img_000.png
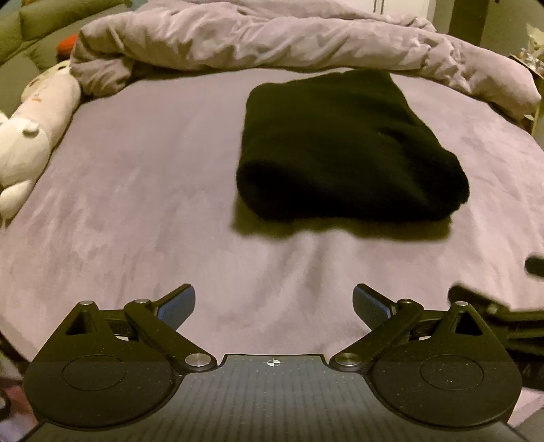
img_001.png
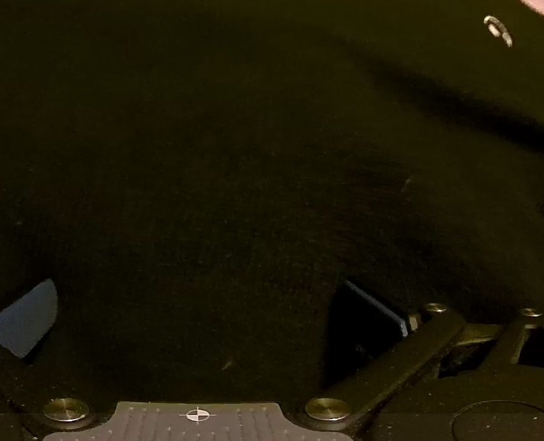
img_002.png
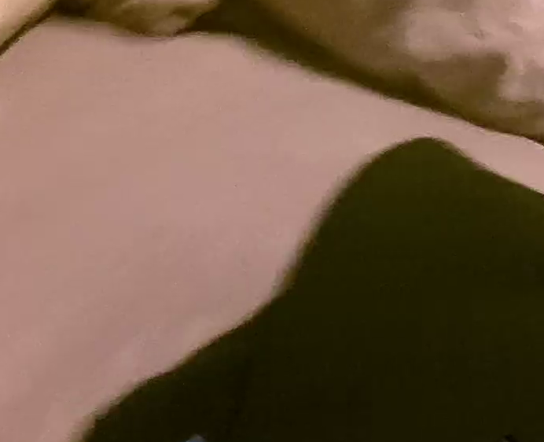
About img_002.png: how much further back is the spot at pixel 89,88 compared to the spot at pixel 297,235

12.9 centimeters

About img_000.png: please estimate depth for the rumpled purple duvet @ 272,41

53.0 centimeters

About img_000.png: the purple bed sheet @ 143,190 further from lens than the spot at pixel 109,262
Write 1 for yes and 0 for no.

1

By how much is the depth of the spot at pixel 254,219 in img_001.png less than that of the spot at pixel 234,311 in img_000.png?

5.7 centimeters

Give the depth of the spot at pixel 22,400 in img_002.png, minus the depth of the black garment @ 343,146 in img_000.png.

-4.6 centimeters

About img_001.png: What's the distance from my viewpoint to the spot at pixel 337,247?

16.4 centimeters

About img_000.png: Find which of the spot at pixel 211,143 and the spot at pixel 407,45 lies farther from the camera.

The spot at pixel 407,45

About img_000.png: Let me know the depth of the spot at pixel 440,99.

49.7 centimeters

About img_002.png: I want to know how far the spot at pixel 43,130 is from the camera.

36.6 centimeters

